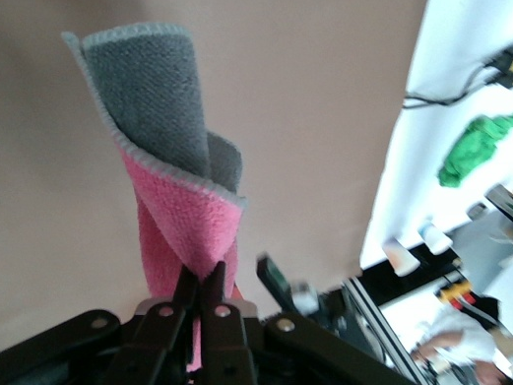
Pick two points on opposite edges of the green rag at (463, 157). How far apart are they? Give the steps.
Real span: about 20.9 cm
Endpoints: (439, 183), (504, 116)
Span in the image = sqrt((504 - 439)^2 + (183 - 116)^2) = 93 px
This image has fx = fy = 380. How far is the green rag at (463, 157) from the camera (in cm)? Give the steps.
Distance = focal length * real span / span in the image = 380 * 20.9 / 93 = 85.4 cm
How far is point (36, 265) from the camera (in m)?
0.601
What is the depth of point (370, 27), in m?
0.554
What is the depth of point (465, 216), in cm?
122.2
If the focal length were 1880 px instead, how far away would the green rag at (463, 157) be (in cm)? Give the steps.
Distance = focal length * real span / span in the image = 1880 * 20.9 / 93 = 422.5 cm
